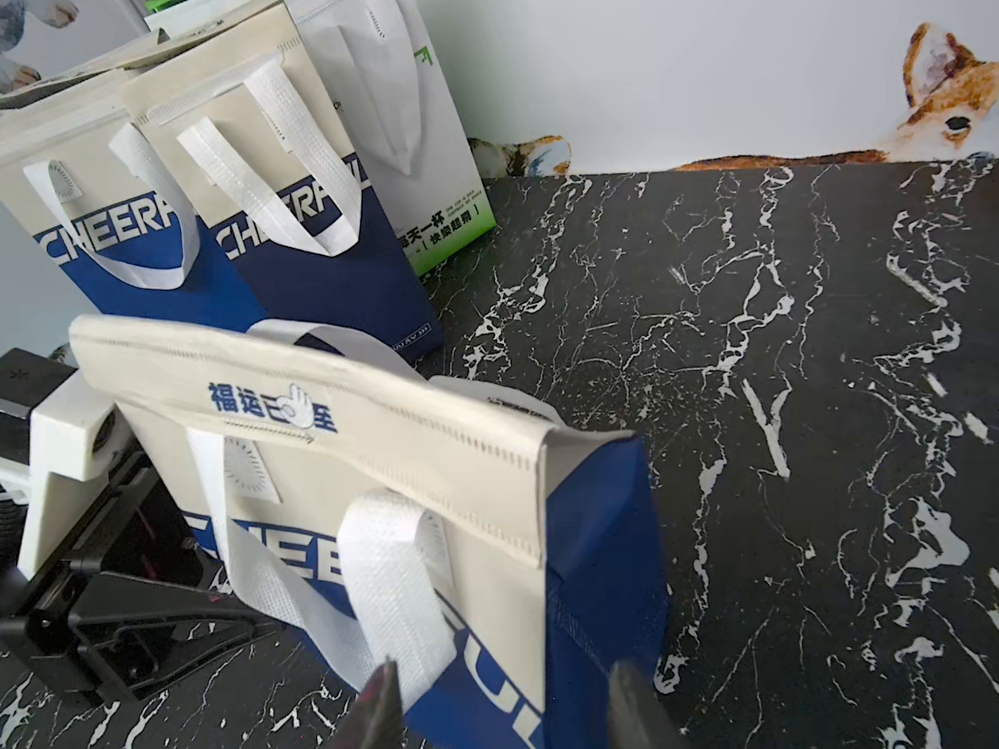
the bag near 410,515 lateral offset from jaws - Left: 25 millimeters
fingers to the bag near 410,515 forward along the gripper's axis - 41 millimeters
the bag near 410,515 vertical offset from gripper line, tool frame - Up: 3 millimeters
